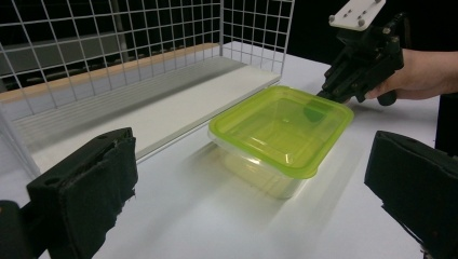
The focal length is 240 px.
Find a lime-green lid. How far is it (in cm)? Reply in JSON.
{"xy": [285, 126], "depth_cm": 31.2}
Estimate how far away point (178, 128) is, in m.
0.29
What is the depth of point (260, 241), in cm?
18.6
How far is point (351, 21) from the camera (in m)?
0.26
